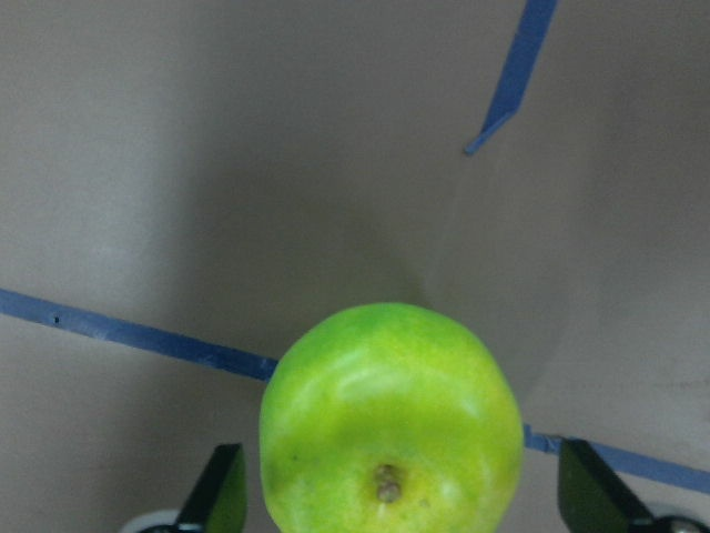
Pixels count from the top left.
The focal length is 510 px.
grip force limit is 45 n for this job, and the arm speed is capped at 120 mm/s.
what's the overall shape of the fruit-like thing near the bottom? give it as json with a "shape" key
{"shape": "round"}

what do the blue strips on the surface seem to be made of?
they look like strips of adhesive tape.

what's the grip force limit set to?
the grip force limit is 45 n.

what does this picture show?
a shiny green apple-like fruit, maybe a fake one, sits between two dark gripper tips on a grayish surface with strips of blue tape.

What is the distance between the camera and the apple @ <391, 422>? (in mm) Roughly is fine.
136 millimetres

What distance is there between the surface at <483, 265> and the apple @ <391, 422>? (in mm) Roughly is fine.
78 millimetres

